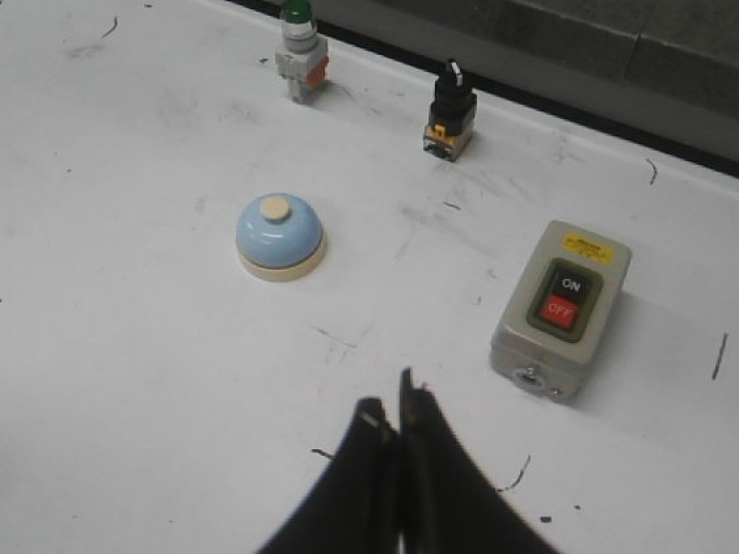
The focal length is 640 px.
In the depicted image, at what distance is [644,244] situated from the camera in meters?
0.462

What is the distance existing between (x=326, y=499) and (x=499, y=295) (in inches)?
14.64

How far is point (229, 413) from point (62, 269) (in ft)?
0.547

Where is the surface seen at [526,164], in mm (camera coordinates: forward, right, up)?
(506, 124, 89)

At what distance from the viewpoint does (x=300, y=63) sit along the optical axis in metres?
0.509

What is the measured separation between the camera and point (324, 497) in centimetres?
8.1

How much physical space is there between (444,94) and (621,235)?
0.164 metres

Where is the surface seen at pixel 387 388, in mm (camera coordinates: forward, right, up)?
(402, 11, -69)

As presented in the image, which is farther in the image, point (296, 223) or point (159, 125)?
point (159, 125)

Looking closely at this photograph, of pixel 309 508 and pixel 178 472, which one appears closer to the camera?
pixel 309 508

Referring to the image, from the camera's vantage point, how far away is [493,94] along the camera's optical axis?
55.1cm

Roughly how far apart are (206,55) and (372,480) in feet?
1.868

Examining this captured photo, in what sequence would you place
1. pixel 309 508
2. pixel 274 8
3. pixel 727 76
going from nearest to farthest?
1. pixel 309 508
2. pixel 727 76
3. pixel 274 8

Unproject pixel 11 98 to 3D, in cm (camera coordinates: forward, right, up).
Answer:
(55.4, -30.1, 15.0)

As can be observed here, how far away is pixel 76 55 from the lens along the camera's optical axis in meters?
0.586

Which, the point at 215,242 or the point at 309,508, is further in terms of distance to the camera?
the point at 215,242

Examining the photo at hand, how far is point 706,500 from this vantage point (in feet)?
1.186

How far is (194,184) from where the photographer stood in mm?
500

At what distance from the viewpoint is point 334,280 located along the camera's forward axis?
447 mm

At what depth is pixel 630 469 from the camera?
0.371 meters

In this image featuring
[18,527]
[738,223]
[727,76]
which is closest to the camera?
[18,527]

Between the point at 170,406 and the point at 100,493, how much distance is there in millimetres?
59

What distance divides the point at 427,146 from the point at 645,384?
0.785ft
